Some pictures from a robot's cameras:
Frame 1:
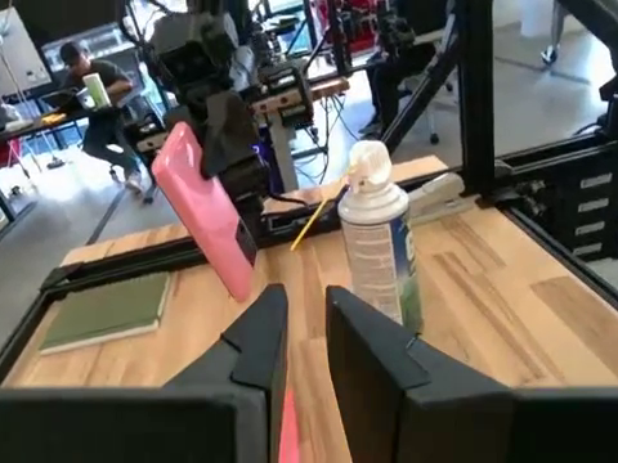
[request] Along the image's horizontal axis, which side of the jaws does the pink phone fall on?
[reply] left
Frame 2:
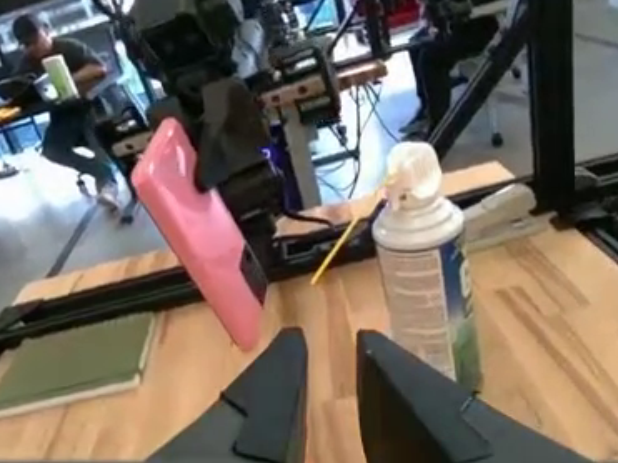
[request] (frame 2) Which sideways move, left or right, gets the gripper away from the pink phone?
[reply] right
